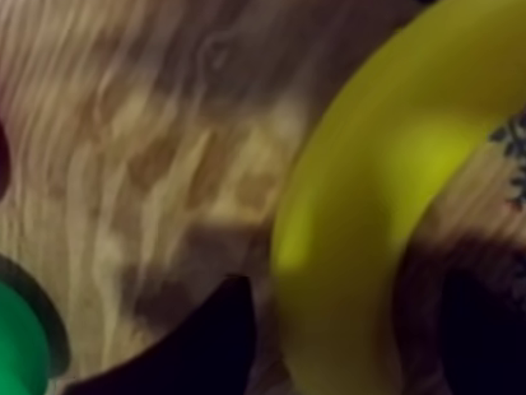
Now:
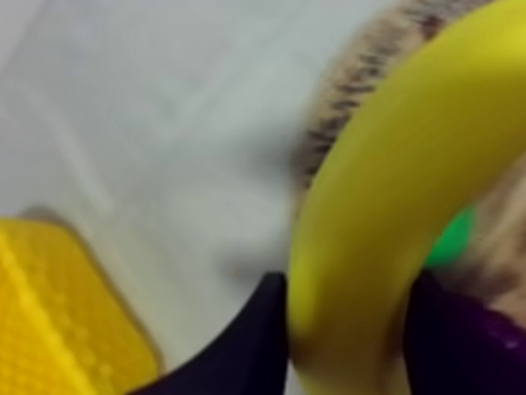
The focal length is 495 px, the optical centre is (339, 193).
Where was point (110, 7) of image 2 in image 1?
out of view
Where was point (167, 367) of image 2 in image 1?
out of view
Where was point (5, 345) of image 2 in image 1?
out of view
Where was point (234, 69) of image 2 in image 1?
out of view
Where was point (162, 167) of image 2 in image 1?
out of view
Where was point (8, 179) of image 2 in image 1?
out of view
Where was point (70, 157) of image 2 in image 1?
out of view
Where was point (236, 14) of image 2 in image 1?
out of view
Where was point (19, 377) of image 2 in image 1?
out of view
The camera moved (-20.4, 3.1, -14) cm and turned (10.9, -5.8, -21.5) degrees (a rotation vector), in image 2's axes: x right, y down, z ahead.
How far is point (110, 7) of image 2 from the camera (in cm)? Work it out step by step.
Match in image 1: out of view, so can't triangulate
Estimated depth ≈ 39.4 cm
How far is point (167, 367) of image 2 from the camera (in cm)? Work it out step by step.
Match in image 1: out of view, so can't triangulate
Estimated depth ≈ 40.0 cm
